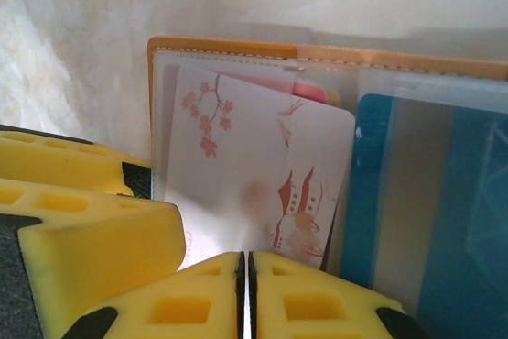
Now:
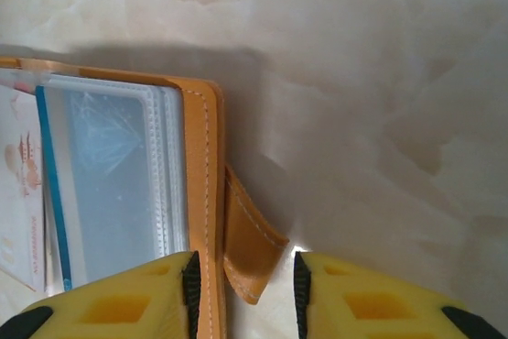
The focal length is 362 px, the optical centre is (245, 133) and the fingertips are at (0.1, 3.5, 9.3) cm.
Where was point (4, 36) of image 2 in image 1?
[250, 12]
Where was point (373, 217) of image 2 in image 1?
out of view
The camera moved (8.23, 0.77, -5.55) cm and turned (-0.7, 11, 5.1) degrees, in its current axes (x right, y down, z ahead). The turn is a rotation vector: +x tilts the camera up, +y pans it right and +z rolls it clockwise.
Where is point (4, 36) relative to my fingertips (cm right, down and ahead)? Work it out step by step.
Match in image 1: (250, 12)
Lens distortion: small
Without the rotation = (250, 12) rotated by (0.7, -11, -5.1) degrees = (168, 8)
Shift in x = 168 - 4 = 164 px
Pixels from centre = 168 - 245 = -77 px
Depth = (focal length * move right - pixels from centre * move ahead) / shift = (362 * 8.23 - (-77) * (-5.55)) / 164 = (2979.26 - 427.35) / 164 = 2551.91 / 164 = 15.6 cm
Right of the camera ≈ -10.6 cm
Down from the camera ≈ -4.2 cm
Offset = (right, down, depth) - fingertips = (-10.6, -4.2, 15.6) - (0.1, 3.5, 9.3) = (-10.7, -7.7, 6.3) cm
Between the fingers? no
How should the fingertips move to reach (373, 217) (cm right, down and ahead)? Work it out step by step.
Match in image 1: out of view, so can't triangulate
Estimated depth ≈ 8.8 cm
Right of the camera = (x - centre x) * depth / focal length = (373 - 245) * 8.8 / 362 = 3.1 cm
Down from the camera = (y - centre y) * depth / focal length = (217 - 133) * 8.8 / 362 = 2.0 cm
Offset = (right, down, depth) - fingertips = (3.1, 2.0, 8.8) - (0.1, 3.5, 9.3) = (3.0, -1.5, -0.5) cm
Between the fingers? maybe
